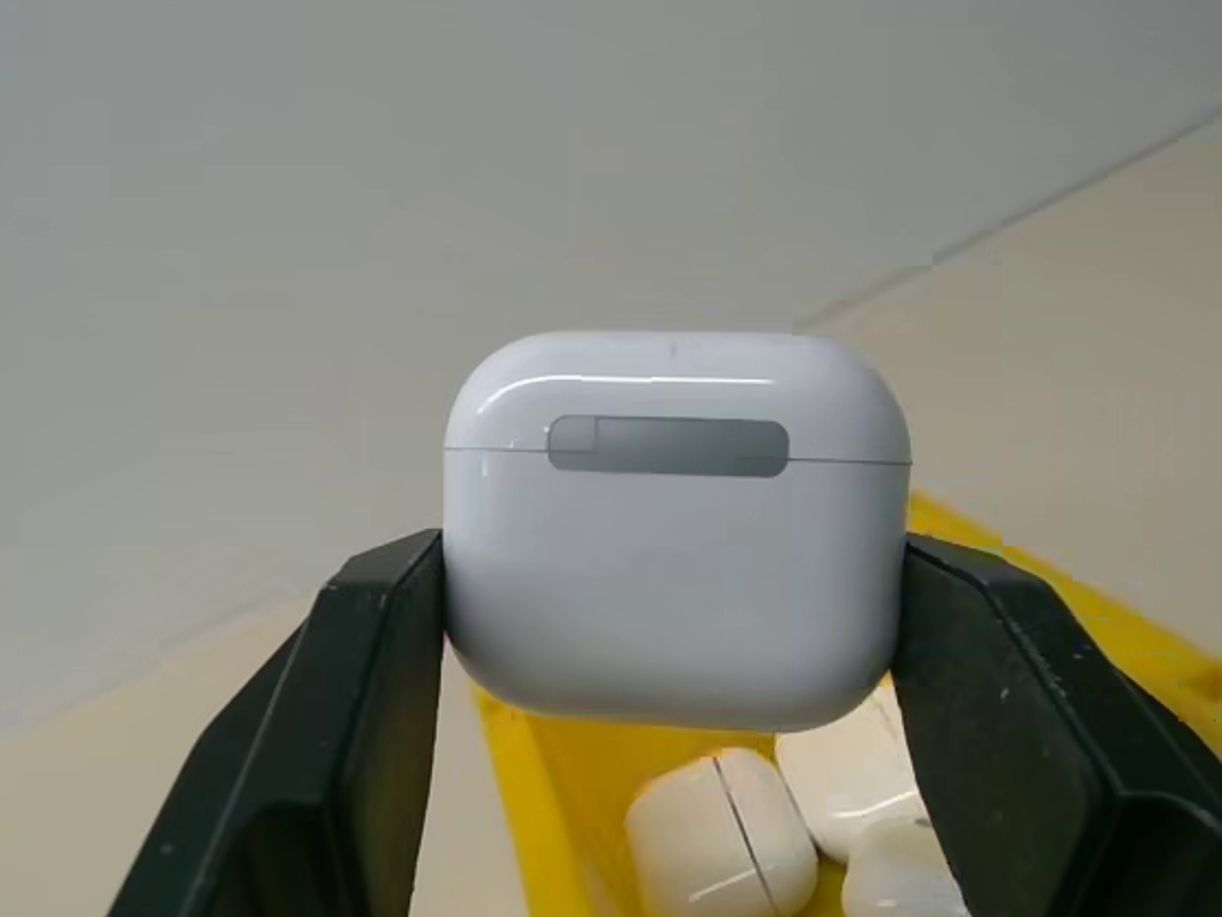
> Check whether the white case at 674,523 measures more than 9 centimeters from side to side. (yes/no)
no
